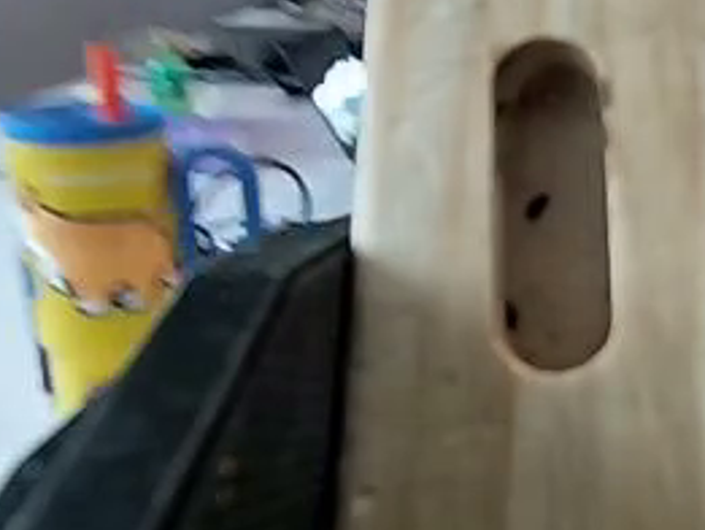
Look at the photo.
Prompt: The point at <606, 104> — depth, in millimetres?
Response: About 77 millimetres.

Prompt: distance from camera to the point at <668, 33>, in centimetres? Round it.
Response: It's roughly 8 centimetres from the lens.

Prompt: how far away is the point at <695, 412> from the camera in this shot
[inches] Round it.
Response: The camera is 3 inches from the point at <695, 412>.

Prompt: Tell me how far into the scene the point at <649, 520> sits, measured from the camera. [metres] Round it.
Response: Roughly 0.07 metres from the viewpoint.

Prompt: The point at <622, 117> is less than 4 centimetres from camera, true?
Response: No.

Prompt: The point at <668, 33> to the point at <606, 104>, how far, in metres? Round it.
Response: 0.01 metres

